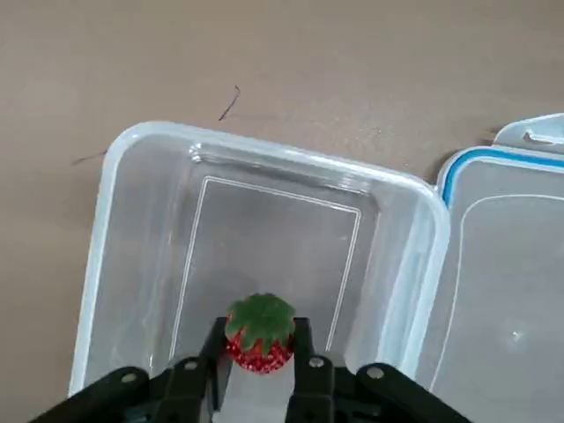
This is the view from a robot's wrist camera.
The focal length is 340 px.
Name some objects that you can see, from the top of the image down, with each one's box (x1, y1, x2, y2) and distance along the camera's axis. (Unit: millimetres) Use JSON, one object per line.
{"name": "clear plastic lid", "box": [417, 115, 564, 423], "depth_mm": 190}
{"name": "clear plastic container", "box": [70, 122, 449, 417], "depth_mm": 191}

